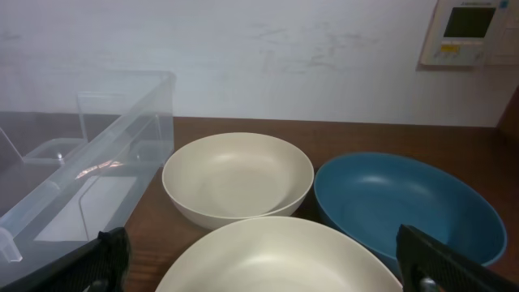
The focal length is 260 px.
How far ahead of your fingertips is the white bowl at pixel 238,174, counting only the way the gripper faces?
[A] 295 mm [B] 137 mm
A

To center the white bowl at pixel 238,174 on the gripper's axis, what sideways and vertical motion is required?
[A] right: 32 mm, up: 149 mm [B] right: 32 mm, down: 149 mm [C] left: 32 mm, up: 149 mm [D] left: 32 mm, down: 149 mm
D

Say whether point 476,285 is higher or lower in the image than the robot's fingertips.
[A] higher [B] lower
B

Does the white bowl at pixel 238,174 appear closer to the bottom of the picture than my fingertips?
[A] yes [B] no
B

